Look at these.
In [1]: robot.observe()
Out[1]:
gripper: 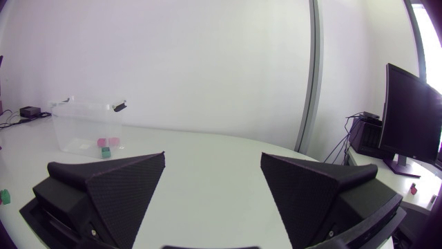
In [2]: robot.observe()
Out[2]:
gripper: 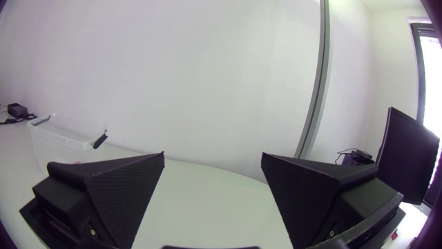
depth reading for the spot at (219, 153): 789 mm.
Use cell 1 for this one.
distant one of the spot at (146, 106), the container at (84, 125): The spot at (146, 106).
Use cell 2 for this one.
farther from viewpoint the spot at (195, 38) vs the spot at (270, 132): The spot at (270, 132).
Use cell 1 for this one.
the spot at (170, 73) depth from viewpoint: 742 mm.
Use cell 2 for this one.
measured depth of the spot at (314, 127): 569 mm.
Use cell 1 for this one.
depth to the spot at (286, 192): 69 mm.
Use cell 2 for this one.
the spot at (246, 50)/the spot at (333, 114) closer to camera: The spot at (246, 50).
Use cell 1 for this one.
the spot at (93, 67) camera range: 658 mm.
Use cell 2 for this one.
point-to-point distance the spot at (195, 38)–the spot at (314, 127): 654 mm.
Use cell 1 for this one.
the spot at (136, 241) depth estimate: 175 mm.
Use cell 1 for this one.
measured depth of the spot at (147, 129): 732 mm.
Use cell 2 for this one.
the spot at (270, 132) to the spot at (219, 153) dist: 299 mm.
